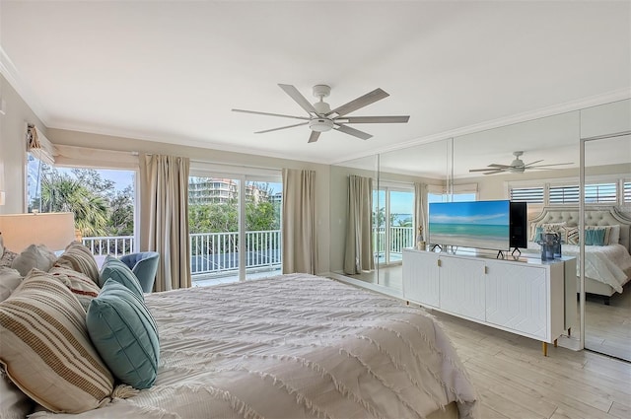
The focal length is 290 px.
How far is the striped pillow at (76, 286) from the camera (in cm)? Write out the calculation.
Edge pixels: (51, 268), (88, 307)
True size ≈ 27.5 cm
Size in pixels = √((88 − 51)² + (307 − 268)²) = 54 px
Distance = focal length × true size / size in pixels = 290 × 27.5 / 54 = 147.7 cm
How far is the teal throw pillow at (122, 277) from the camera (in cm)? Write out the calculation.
Edge pixels: (99, 275), (143, 290)
True size ≈ 28.0 cm
Size in pixels = √((143 − 99)² + (290 − 275)²) = 46 px
Distance = focal length × true size / size in pixels = 290 × 28.0 / 46 = 176.5 cm
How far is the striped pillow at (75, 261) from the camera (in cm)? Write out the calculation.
Edge pixels: (58, 258), (99, 280)
True size ≈ 30.9 cm
Size in pixels = √((99 − 58)² + (280 − 258)²) = 47 px
Distance = focal length × true size / size in pixels = 290 × 30.9 / 47 = 190.7 cm
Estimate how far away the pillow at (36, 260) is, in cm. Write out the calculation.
Edge pixels: (46, 247), (22, 276)
True size ≈ 21.6 cm
Size in pixels = √((46 − 22)² + (276 − 247)²) = 38 px
Distance = focal length × true size / size in pixels = 290 × 21.6 / 38 = 164.8 cm
